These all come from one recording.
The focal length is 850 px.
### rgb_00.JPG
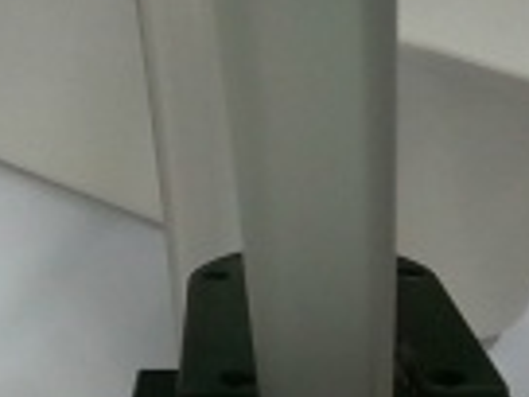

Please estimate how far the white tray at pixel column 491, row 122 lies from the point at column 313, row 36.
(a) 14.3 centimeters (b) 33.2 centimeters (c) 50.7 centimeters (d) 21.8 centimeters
(a) 14.3 centimeters
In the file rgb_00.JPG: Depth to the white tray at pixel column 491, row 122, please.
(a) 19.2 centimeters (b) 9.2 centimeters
(a) 19.2 centimeters
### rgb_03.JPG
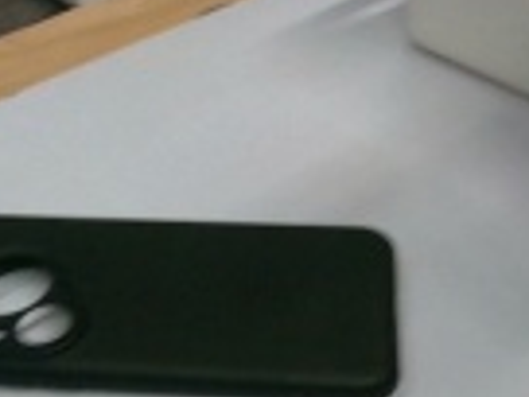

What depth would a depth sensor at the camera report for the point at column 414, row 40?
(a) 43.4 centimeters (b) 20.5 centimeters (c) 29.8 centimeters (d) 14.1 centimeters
(a) 43.4 centimeters
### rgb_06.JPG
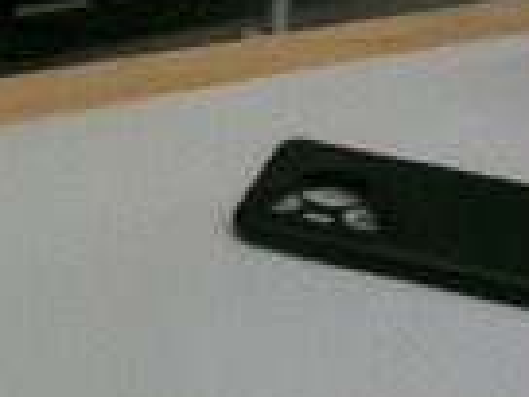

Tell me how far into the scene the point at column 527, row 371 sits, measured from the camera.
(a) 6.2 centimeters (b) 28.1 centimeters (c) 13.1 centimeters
(b) 28.1 centimeters
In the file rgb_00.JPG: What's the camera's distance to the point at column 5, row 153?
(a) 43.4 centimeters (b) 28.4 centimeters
(b) 28.4 centimeters
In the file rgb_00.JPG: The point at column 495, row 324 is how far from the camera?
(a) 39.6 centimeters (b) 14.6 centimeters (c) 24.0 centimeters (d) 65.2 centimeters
(c) 24.0 centimeters
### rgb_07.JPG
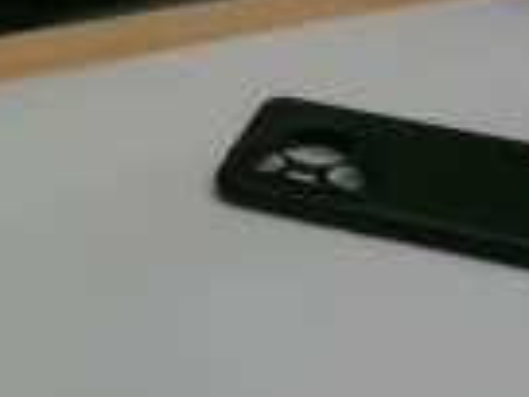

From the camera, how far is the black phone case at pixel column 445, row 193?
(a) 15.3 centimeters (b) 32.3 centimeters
(b) 32.3 centimeters
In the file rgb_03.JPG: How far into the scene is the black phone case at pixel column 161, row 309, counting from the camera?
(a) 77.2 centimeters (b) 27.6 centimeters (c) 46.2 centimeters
(b) 27.6 centimeters
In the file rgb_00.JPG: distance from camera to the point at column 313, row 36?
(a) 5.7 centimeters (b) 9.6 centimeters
(a) 5.7 centimeters
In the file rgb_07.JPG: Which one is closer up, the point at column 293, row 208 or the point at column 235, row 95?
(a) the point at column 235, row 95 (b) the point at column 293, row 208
(b) the point at column 293, row 208
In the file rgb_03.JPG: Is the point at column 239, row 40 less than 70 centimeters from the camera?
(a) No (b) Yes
(b) Yes
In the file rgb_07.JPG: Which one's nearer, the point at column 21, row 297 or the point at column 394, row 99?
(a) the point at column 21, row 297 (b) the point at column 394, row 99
(a) the point at column 21, row 297
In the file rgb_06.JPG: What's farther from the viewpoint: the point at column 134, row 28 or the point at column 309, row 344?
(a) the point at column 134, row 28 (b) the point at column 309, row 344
(a) the point at column 134, row 28
